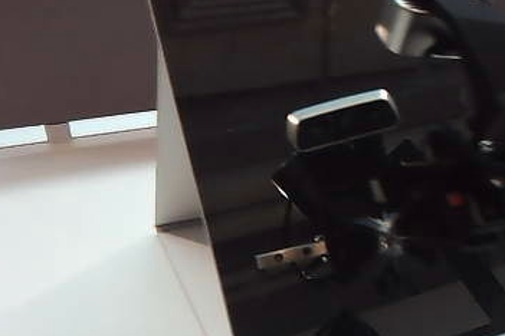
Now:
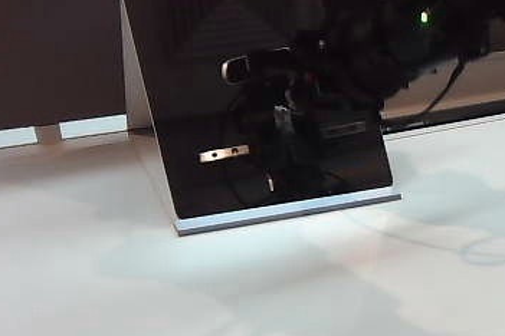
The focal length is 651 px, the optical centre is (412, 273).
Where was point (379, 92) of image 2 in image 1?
moved
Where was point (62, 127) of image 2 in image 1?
[72, 125]
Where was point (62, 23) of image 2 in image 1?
[72, 23]
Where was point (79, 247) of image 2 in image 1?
[90, 245]
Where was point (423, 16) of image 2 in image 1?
moved
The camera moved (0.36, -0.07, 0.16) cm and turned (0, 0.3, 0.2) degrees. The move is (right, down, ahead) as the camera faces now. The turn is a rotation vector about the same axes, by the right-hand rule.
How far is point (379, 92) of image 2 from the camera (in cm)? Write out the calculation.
Match in image 1: it moved, so can't triangulate
Estimated depth: about 47.6 cm
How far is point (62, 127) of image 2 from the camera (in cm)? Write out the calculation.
Match in image 1: (72, 125)
Lens distortion: small
Corrected for the turn = (72, 125) rotated by (0, -0.3, -0.2) degrees = (67, 126)
Disparity in x = 67 - 62 = 5 px, too small to triangulate
Estimated depth: about 68.7 cm
